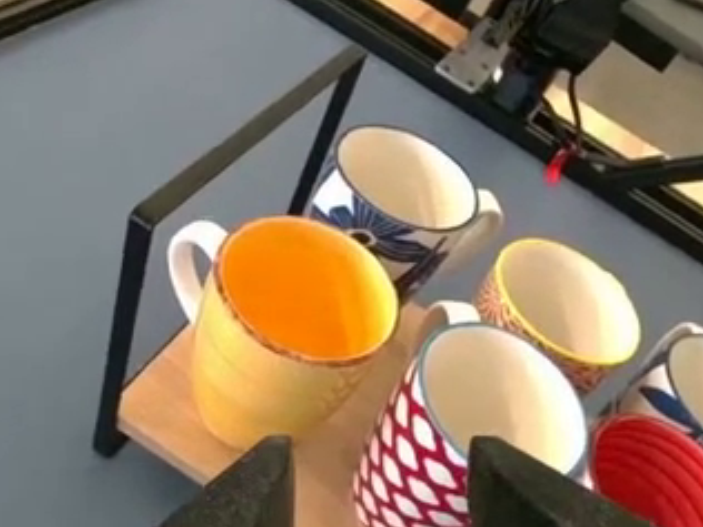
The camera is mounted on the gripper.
Moving the red-patterned pale mug near (481, 385) the least distance sideways to touch a side border, which border, right or left, would it touch?
right

Knock the red-patterned pale mug near (481, 385) into the orange mug near (294, 307): which way does the orange mug near (294, 307) go on camera, left or right?
left

